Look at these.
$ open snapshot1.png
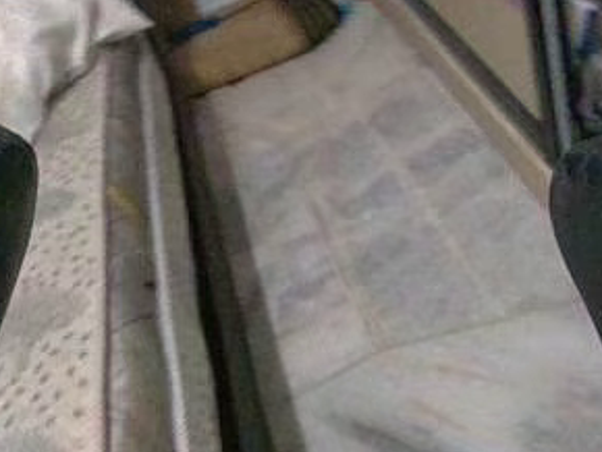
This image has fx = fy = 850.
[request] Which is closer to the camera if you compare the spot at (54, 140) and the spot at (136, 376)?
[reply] The spot at (136, 376)
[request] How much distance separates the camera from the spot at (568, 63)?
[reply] 108.1 centimeters
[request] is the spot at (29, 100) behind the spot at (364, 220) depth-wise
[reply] No
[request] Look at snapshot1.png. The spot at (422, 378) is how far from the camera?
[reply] 105.1 centimeters
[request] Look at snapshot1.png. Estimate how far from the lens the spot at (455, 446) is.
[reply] 97.6 centimeters
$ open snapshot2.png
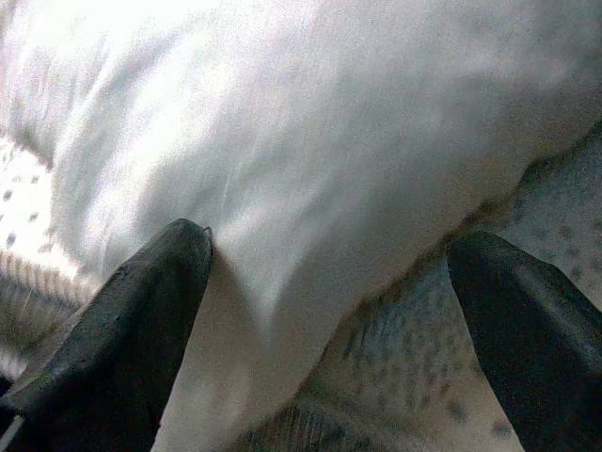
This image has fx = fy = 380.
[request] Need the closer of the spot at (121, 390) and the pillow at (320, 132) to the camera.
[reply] The spot at (121, 390)
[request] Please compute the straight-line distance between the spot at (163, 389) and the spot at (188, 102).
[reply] 7.1 centimeters
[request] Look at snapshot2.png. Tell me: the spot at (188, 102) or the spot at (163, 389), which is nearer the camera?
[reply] The spot at (163, 389)
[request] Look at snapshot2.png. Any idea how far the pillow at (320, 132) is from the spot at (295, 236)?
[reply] 2.6 centimeters
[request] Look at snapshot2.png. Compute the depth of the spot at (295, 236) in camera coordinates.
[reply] 9.5 centimeters
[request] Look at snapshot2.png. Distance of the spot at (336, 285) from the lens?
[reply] 10.5 centimeters
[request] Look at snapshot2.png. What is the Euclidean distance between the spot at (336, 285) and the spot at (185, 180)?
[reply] 4.9 centimeters
